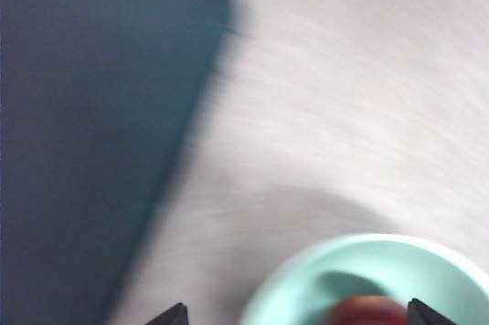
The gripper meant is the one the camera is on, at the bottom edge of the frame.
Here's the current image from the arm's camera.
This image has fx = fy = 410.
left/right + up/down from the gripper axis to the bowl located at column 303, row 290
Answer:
It's 0.1cm right and 4.6cm down.
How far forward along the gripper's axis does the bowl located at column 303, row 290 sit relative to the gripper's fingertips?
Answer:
That'd be 8.8cm.
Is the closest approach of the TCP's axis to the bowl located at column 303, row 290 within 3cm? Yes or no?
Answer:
no
